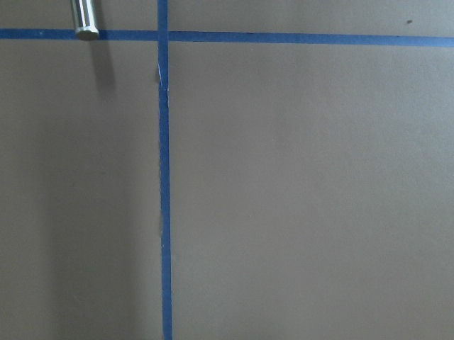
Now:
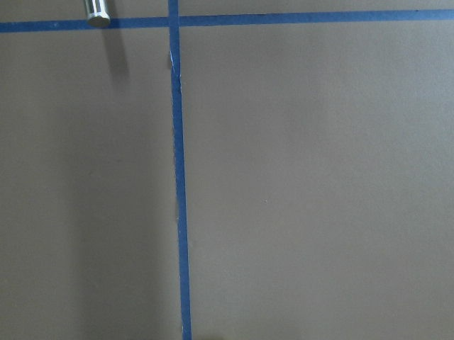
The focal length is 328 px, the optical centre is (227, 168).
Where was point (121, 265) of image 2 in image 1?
[103, 279]
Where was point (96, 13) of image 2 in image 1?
[84, 27]
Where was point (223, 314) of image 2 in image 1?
[205, 328]
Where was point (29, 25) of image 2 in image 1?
[13, 33]
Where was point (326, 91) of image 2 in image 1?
[311, 110]
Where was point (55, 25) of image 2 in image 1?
[41, 33]
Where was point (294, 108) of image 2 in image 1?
[279, 126]
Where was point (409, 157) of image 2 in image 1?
[387, 176]
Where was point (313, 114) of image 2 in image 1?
[298, 132]
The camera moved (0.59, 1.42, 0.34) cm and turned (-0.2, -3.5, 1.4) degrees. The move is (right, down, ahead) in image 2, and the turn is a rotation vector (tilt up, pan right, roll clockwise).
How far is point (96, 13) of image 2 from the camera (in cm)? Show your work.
Match in image 1: (84, 27)
Lens distortion: small
With the camera's turn undone = (84, 27) rotated by (0.2, 3.5, -1.4) degrees = (104, 32)
Shift in y = 32 - 13 = 19 px
Pixels from centre = 32 - 168 = -136 px
Depth = (focal length * move down - pixels from centre * move ahead) / shift = (328 * 1.42 - (-136) * 0.34) / 19 = (465.76 - (-46.24)) / 19 = 512 / 19 = 26.9 cm
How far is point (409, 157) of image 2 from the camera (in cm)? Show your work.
Match in image 1: (387, 176)
Lens distortion: small
With the camera's turn undone = (387, 176) rotated by (0.2, 3.5, -1.4) degrees = (413, 171)
Shift in y = 171 - 157 = 14 px
Pixels from centre = 171 - 168 = 3 px
Depth = (focal length * move down - pixels from centre * move ahead) / shift = (328 * 1.42 - 3 * 0.34) / 14 = (465.76 - 1.02) / 14 = 464.74 / 14 = 33.2 cm
